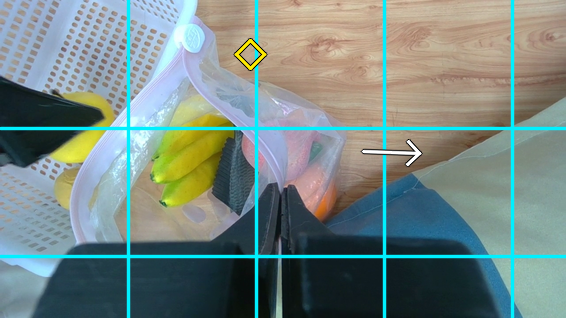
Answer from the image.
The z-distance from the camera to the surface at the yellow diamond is 38.2 centimetres.
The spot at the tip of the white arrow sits 36.1 centimetres from the camera.
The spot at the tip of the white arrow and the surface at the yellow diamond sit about 25.5 centimetres from each other.
